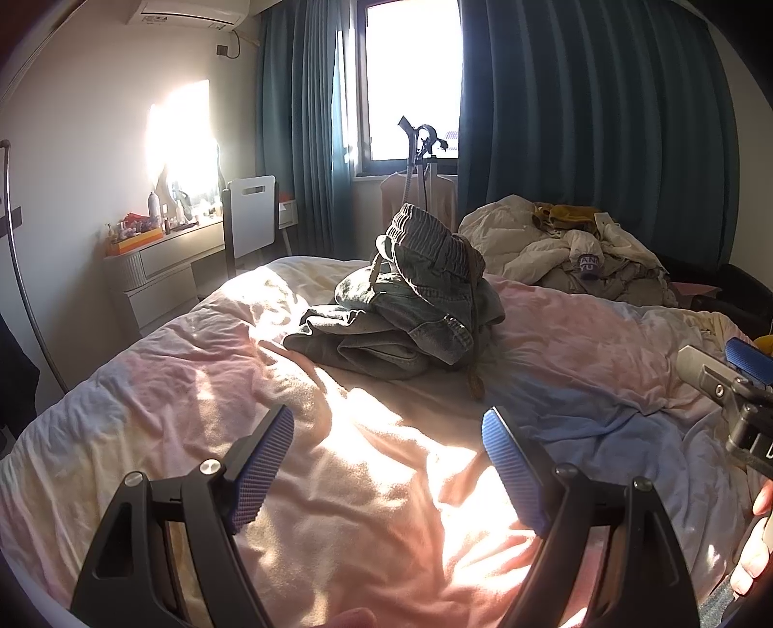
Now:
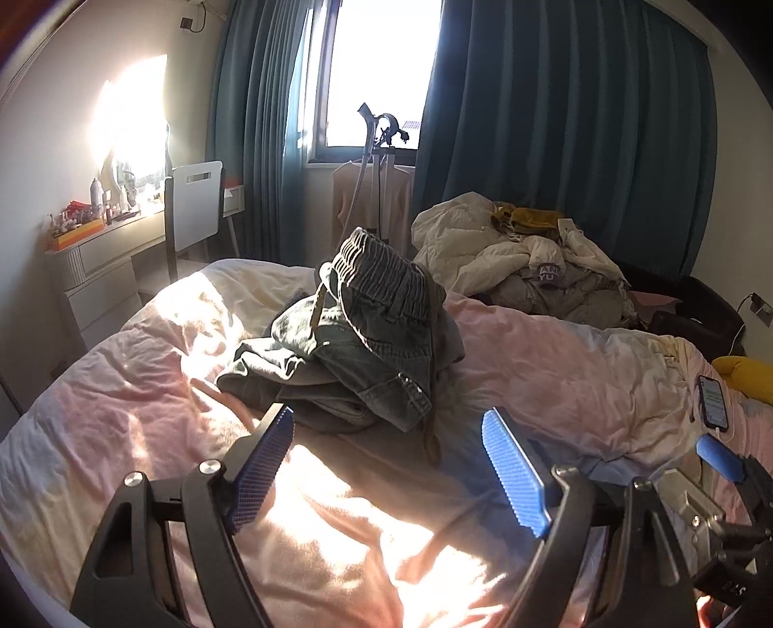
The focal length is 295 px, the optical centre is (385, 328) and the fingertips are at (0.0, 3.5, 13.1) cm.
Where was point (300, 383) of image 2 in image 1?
[360, 332]
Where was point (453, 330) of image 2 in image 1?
[493, 294]
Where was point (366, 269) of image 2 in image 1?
[414, 230]
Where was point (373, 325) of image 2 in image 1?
[421, 275]
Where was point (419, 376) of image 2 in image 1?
[462, 315]
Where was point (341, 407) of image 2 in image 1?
[394, 351]
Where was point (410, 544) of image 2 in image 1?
[455, 463]
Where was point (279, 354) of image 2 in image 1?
[341, 312]
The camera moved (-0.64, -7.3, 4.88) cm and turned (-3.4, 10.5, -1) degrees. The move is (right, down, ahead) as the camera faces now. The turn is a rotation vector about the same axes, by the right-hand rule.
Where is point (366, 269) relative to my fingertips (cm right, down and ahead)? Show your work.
Same point in image 1: (414, 230)
Lens distortion: small
With the camera's turn undone = (414, 230) rotated by (3.4, -10.5, 1) degrees = (362, 210)
Shift in y = 210 - 269 = -59 px
Pixels from centre = 210 - 328 = -118 px
Depth = (focal length * move down - pixels from centre * move ahead) / shift = (295 * (-7.3) - (-118) * 4.88) / (-59) = (-2153.5 - (-575.84)) / (-59) = -1577.66 / (-59) = 26.7 cm
Right of the camera = (x - centre x) * depth / focal length = (366 - 385) * 26.7 / 295 = -1.7 cm
Down from the camera = (y - centre y) * depth / focal length = (269 - 328) * 26.7 / 295 = -5.3 cm
From the fingertips = (right, down, depth) - fingertips = (-1.7, -5.3, 26.7) - (0.0, 3.5, 13.1) = (-1.7, -8.8, 13.6) cm
Between the fingers? no
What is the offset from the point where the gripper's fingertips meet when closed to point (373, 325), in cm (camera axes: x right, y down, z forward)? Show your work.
Same point in image 1: (421, 275)
Lens distortion: small
With the camera's turn undone = (421, 275) rotated by (3.4, -10.5, 1) degrees = (368, 257)
Shift in y = 257 - 325 = -68 px
Pixels from centre = 257 - 328 = -71 px
Depth = (focal length * move down - pixels from centre * move ahead) / shift = (295 * (-7.3) - (-71) * 4.88) / (-68) = (-2153.5 - (-346.48)) / (-68) = -1807.02 / (-68) = 26.6 cm
Right of the camera = (x - centre x) * depth / focal length = (373 - 385) * 26.6 / 295 = -1.1 cm
Down from the camera = (y - centre y) * depth / focal length = (325 - 328) * 26.6 / 295 = -0.3 cm
From the fingertips = (right, down, depth) - fingertips = (-1.1, -0.3, 26.6) - (0.0, 3.5, 13.1) = (-1.1, -3.8, 13.5) cm
Between the fingers? no
